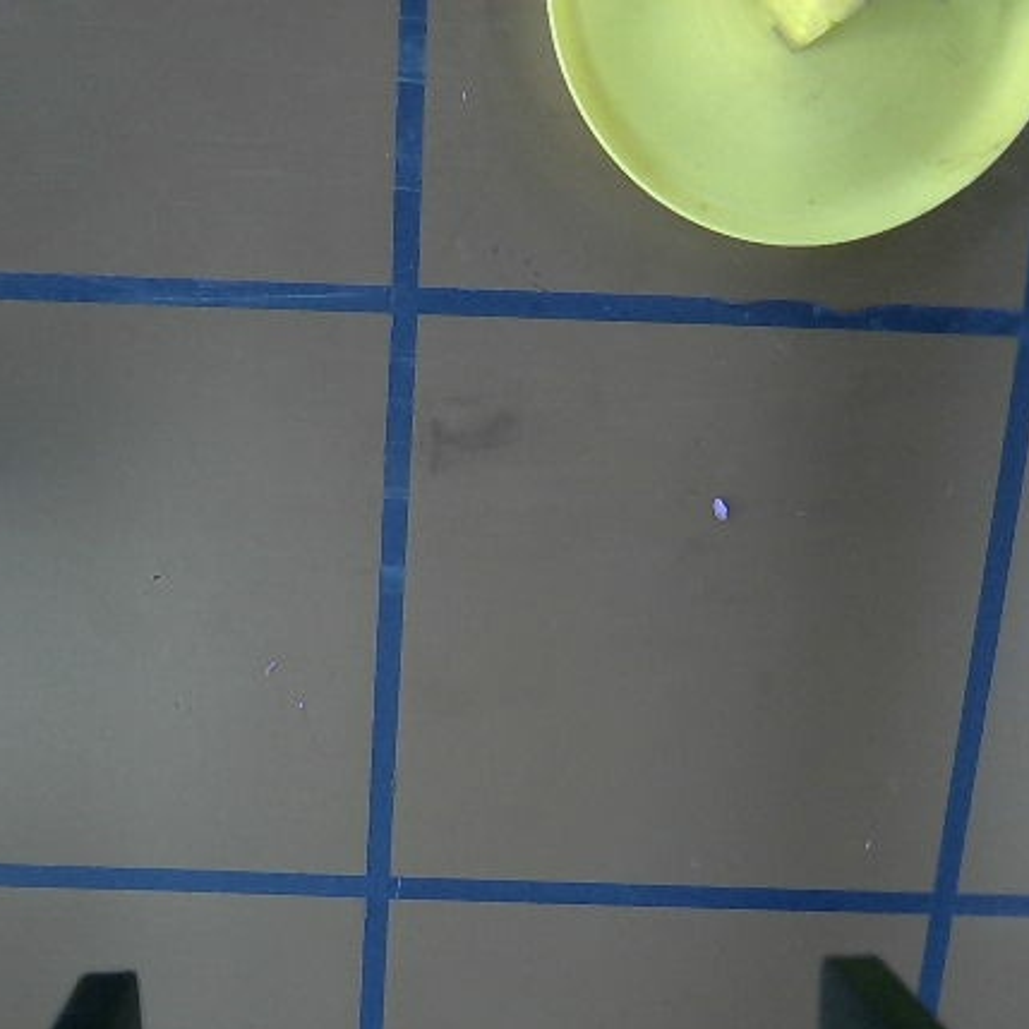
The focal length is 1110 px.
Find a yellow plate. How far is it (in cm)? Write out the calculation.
Pixel: (833, 142)
Edges: (586, 122), (1027, 122)
Apparent span = 1027 - 586 = 441 px
Physical span ≈ 15.4 cm
Distance = focal length · physical span / apparent span = 1110 · 15.4 / 441 = 38.8 cm
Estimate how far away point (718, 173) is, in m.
0.40
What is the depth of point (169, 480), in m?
0.43
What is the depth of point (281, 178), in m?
0.41
